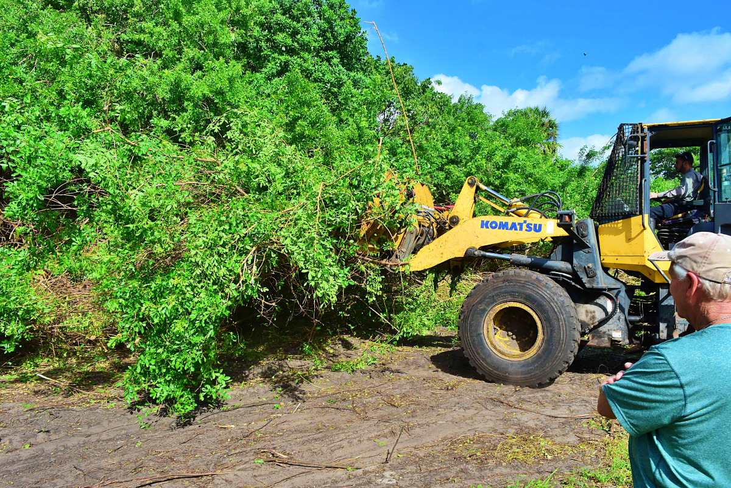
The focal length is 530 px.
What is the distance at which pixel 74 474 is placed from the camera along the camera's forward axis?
13.8ft

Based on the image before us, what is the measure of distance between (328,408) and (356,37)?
13.3 meters

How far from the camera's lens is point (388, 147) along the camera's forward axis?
12.0 meters

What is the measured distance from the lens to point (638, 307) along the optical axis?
251 inches

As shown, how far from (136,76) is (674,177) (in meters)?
9.21

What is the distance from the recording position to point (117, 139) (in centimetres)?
611

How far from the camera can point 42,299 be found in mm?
6309

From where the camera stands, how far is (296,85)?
477 inches

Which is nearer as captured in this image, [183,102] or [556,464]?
[556,464]

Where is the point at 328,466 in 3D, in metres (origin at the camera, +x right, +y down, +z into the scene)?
(-0.29, 1.76, 4.18)

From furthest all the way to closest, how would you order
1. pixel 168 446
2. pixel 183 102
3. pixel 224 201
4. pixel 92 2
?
1. pixel 92 2
2. pixel 183 102
3. pixel 224 201
4. pixel 168 446

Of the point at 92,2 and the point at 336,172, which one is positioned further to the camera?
the point at 92,2

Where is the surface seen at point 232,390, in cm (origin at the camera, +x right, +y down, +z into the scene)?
(-151, 166, 601)

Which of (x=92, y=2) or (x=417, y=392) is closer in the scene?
(x=417, y=392)

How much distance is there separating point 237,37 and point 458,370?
483 inches

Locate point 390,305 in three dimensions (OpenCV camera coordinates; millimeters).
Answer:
(377, 914, 7906)

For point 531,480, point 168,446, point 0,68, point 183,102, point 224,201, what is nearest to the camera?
point 531,480

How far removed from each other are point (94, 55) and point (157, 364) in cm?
590

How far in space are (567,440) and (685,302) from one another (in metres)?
3.26

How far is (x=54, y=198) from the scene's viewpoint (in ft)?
23.3

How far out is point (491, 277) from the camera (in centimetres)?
632

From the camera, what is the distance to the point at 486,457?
425 cm

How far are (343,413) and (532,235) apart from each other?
313 centimetres
